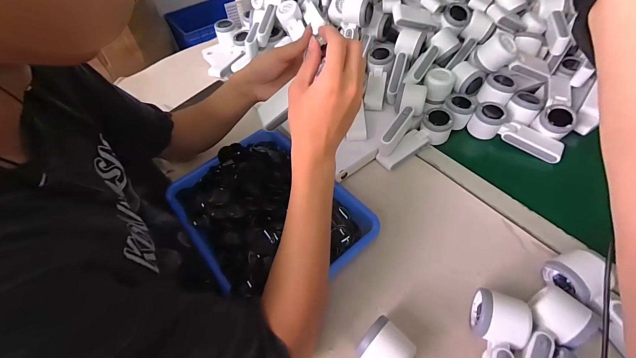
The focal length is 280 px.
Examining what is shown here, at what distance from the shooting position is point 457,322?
0.378 m

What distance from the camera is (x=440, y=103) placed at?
589mm

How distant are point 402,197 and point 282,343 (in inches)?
12.10

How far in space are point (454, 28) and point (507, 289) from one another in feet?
1.694

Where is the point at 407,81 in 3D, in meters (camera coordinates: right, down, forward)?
(0.178, -0.194, 0.561)

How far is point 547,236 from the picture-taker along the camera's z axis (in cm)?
43.7

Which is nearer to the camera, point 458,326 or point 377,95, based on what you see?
point 458,326

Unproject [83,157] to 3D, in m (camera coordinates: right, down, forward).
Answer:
(-0.295, -0.027, 0.355)

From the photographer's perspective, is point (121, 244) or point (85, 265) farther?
point (121, 244)

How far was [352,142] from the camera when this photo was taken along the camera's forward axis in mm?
535

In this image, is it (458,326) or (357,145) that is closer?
(458,326)

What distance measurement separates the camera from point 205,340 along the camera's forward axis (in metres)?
0.257

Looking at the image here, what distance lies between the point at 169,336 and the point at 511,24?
2.640ft

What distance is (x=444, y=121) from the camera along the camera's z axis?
54.2cm

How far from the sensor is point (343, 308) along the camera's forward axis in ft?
1.325

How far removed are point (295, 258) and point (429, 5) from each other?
58.3 centimetres

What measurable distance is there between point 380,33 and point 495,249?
19.75 inches

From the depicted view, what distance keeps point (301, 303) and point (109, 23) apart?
1.059 feet

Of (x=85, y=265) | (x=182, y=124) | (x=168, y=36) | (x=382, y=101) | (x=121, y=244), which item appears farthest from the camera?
(x=168, y=36)

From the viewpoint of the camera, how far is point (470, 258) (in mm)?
437

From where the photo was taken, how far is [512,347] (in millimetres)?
335

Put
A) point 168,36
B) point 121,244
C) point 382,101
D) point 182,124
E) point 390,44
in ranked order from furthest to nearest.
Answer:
point 168,36, point 390,44, point 382,101, point 182,124, point 121,244

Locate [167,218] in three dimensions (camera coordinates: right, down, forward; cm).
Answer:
(-30.4, 8.0, 57.1)
